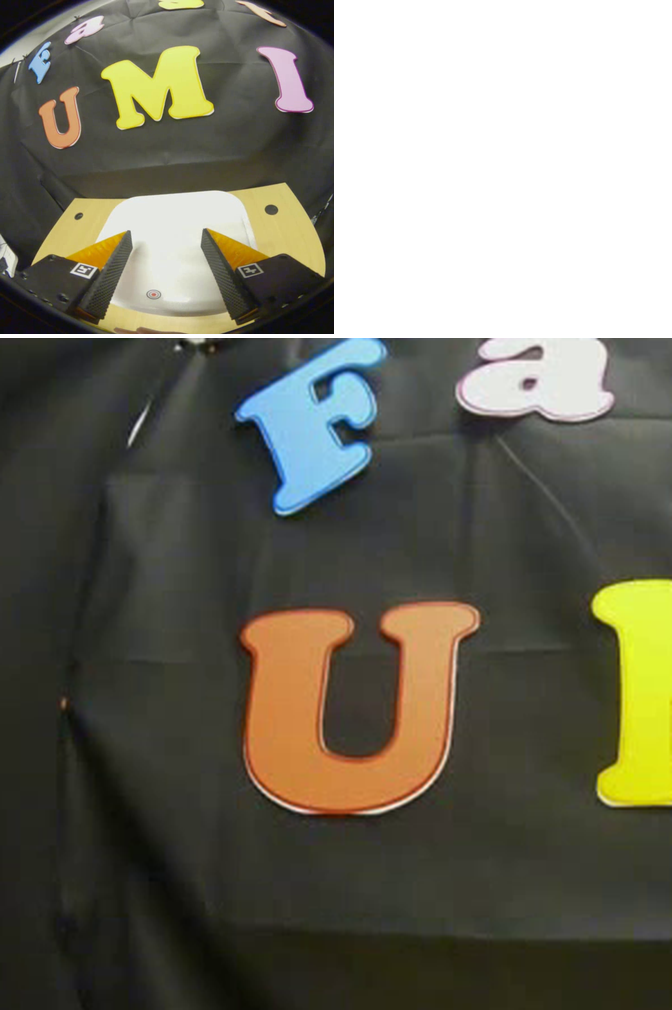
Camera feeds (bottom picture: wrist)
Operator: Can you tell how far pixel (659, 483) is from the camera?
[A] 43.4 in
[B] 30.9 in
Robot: B
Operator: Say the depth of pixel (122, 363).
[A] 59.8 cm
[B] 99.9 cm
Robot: B
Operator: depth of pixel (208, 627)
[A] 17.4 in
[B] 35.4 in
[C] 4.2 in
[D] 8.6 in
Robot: B
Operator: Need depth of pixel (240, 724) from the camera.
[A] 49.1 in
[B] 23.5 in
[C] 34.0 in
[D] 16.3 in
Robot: C
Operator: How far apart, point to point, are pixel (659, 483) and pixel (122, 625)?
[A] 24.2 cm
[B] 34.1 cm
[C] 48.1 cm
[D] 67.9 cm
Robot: D
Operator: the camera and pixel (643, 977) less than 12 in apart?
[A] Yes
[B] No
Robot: B
